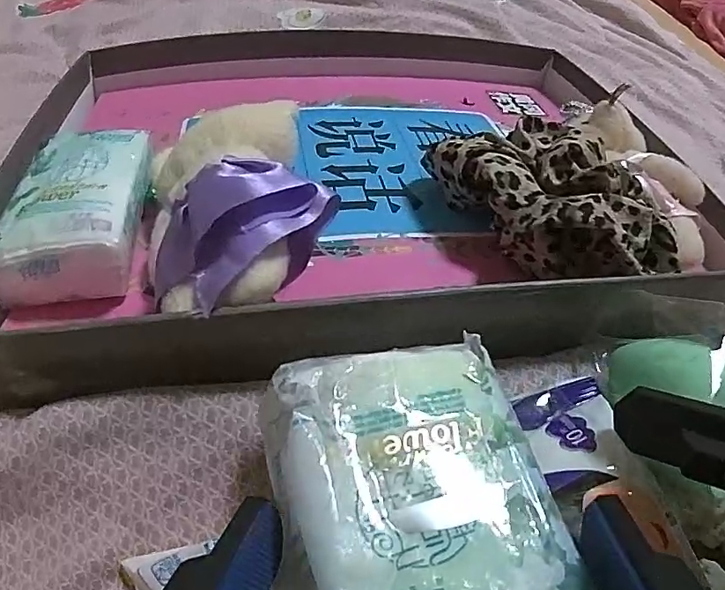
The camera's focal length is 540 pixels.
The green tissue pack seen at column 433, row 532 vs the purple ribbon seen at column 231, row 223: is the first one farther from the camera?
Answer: no
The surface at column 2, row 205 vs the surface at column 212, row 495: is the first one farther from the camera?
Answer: yes
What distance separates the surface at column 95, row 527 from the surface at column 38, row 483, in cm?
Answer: about 2.1 cm
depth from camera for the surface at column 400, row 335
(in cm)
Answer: about 15.0 cm
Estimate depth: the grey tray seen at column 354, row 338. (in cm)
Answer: about 14.6 cm
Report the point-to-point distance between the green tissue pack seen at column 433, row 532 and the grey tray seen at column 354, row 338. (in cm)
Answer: about 6.2 cm
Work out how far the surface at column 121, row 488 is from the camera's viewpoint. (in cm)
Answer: about 12.7 cm
